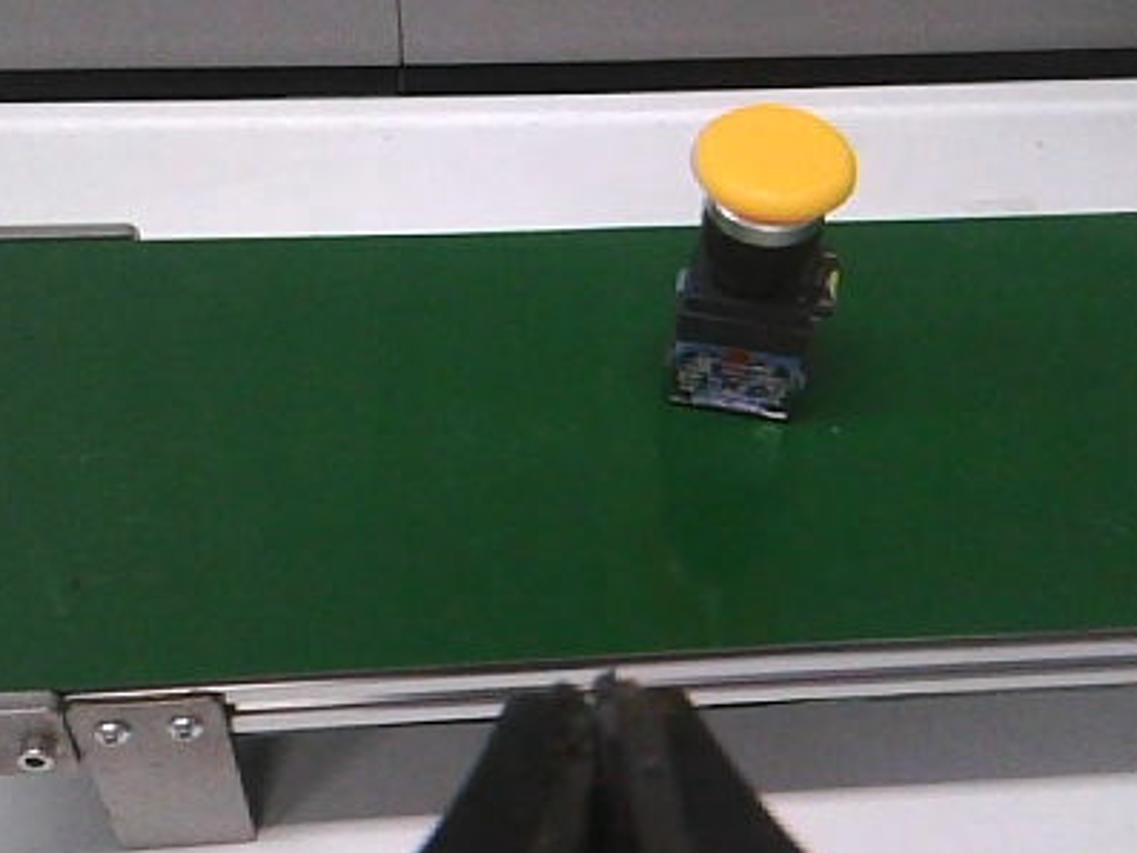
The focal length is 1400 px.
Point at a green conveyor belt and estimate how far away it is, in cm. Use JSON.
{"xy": [90, 462], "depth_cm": 35.5}
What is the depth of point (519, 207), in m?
0.525
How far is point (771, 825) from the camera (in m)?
0.091
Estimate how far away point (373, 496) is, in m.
0.353
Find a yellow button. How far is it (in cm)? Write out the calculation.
Position in the image: (777, 167)
Endpoints: (694, 164), (854, 164)
Apparent span = 854 - 694 = 160 px
Actual span ≈ 3.7 cm
Depth = focal length · actual span / apparent span = 1400 · 3.7 / 160 = 32.4 cm
